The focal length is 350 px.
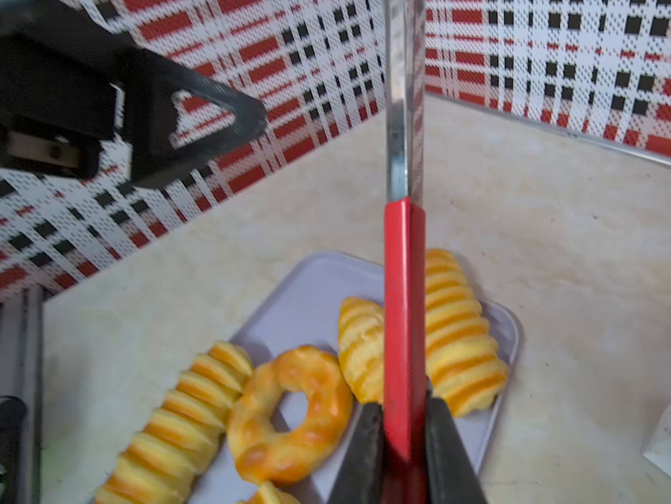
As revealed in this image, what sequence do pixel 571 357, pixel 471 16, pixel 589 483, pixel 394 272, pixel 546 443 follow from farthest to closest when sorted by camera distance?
pixel 471 16, pixel 571 357, pixel 546 443, pixel 589 483, pixel 394 272

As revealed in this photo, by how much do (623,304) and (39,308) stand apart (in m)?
0.723

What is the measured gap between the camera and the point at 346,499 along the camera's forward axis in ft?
0.215

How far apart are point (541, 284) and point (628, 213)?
145mm

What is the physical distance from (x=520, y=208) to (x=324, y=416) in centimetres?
31.4

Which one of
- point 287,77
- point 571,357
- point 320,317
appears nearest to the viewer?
point 571,357

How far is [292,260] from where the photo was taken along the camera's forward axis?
18.83 inches

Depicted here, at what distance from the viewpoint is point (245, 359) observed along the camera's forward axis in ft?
1.162

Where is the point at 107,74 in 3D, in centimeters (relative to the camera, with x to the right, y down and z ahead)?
(-10.6, -8.0, 18.9)

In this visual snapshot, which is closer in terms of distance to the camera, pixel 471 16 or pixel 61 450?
pixel 61 450

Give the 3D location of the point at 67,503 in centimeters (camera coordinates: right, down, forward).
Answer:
(-21.8, 19.5, 36.0)

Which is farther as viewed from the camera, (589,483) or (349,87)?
(349,87)

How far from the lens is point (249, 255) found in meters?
0.513

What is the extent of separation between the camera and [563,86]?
0.495 m

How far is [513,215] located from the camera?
40.3cm

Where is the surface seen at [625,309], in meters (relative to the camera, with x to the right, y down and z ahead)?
(0.265, 0.050, 0.283)

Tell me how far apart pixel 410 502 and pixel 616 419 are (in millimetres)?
261

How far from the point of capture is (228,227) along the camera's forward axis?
574 millimetres

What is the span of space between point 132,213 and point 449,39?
0.626 metres

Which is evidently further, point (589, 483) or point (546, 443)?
point (546, 443)

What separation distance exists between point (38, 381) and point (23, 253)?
0.212 meters

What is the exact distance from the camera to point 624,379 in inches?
9.84

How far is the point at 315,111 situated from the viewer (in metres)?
0.713
